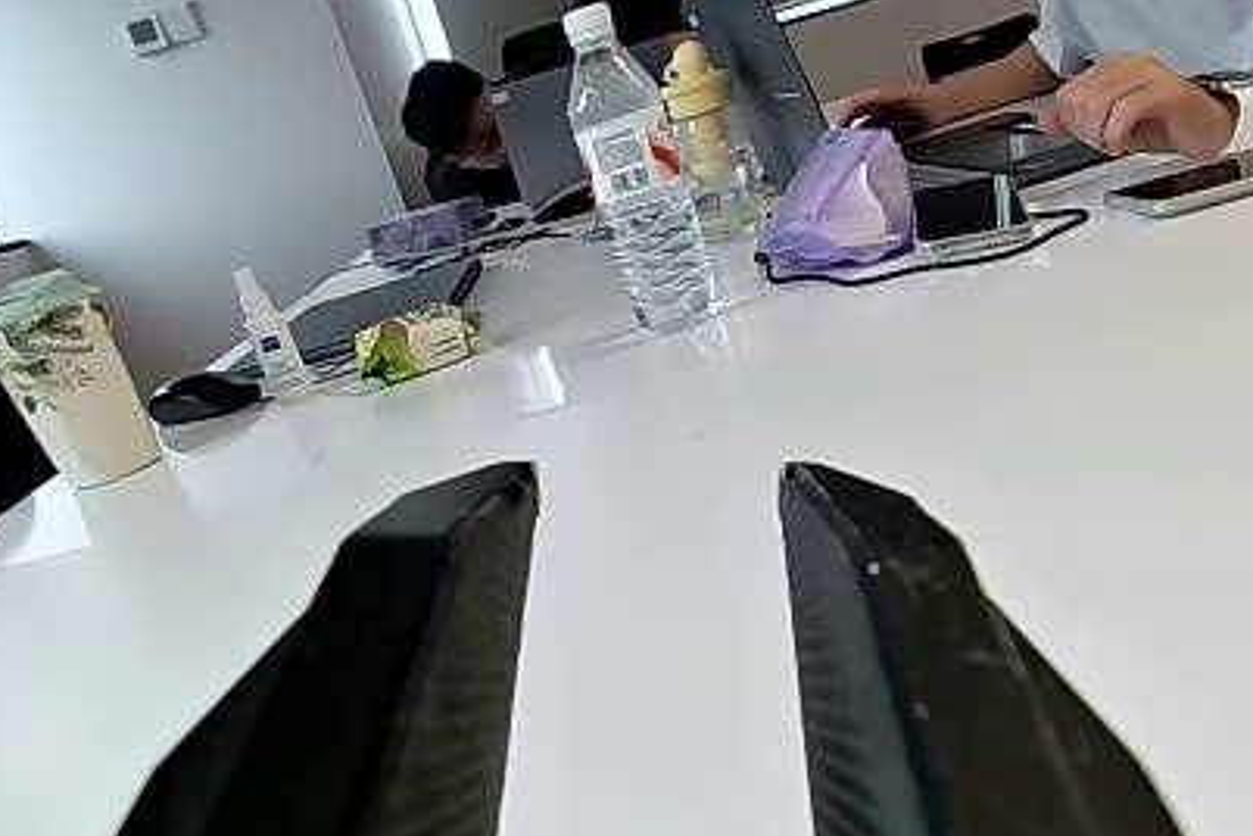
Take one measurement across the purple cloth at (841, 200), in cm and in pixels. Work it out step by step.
Real size ≈ 11.2 cm
Edge pixels: (774, 205), (911, 196)
Apparent size = √((911 - 774)² + (205 - 196)²) = 137 px
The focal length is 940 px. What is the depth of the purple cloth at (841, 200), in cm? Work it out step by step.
Depth = focal length × real size / apparent size = 940 × 11.2 / 137 = 76.8 cm
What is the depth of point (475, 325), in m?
0.90
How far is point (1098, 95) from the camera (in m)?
0.69
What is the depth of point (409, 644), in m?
0.07
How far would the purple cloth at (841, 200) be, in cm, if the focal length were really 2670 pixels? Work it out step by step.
Depth = focal length × real size / apparent size = 2670 × 11.2 / 137 = 218.3 cm
